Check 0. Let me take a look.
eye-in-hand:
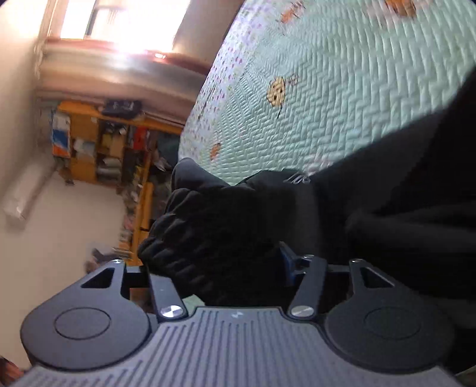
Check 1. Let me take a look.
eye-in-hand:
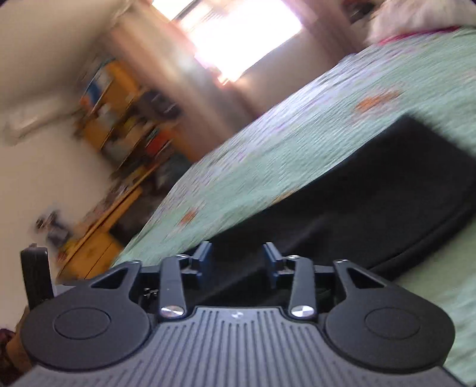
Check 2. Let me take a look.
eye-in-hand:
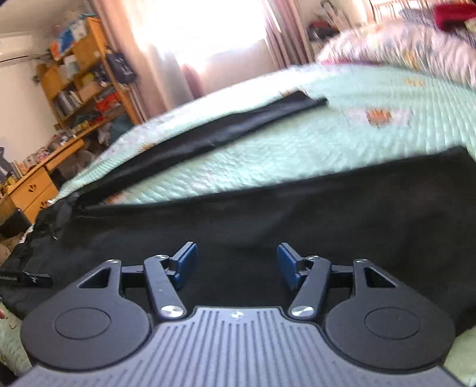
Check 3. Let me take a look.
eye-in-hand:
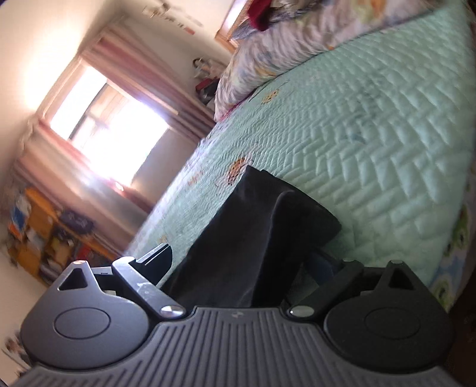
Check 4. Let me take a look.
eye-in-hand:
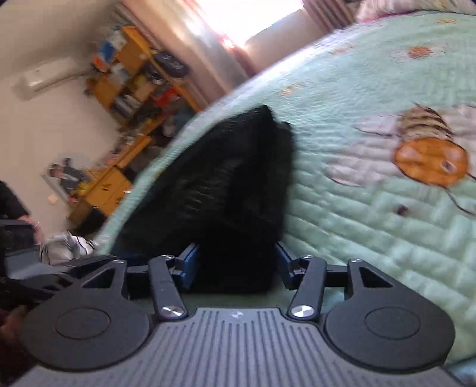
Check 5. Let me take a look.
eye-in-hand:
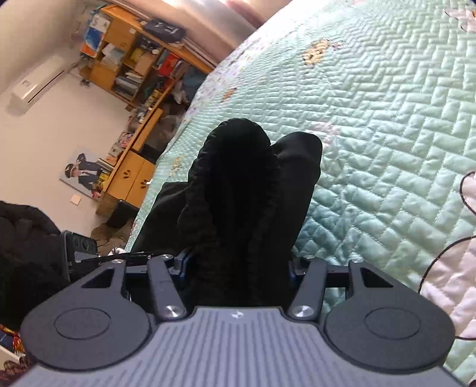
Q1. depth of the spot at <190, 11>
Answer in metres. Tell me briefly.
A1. Somewhere near 1.69 meters.

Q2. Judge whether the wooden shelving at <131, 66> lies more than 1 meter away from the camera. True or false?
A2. true

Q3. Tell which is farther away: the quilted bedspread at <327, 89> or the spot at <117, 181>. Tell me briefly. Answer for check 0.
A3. Farther: the spot at <117, 181>

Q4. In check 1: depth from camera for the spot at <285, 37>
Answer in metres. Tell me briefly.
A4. It's roughly 1.77 meters from the lens.

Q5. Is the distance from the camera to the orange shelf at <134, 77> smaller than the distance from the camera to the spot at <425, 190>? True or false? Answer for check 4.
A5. false

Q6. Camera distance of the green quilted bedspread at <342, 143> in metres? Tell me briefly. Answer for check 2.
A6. Close to 0.30 meters.

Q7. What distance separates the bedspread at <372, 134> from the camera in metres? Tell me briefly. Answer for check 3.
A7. Its depth is about 0.17 meters.

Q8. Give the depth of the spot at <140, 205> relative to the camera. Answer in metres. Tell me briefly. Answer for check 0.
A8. Roughly 1.91 meters from the viewpoint.

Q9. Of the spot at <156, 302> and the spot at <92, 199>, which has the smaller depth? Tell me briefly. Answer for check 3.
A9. It's the spot at <156, 302>.

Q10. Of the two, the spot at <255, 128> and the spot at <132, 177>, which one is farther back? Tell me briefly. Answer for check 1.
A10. The spot at <132, 177> lies farther out.

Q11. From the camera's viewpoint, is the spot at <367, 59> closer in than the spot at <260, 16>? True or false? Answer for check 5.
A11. true

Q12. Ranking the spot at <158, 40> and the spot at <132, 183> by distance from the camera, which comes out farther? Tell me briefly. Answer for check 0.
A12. The spot at <132, 183>, by depth.

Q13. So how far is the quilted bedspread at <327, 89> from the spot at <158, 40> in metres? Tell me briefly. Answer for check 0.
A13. It comes to 2.33 meters.

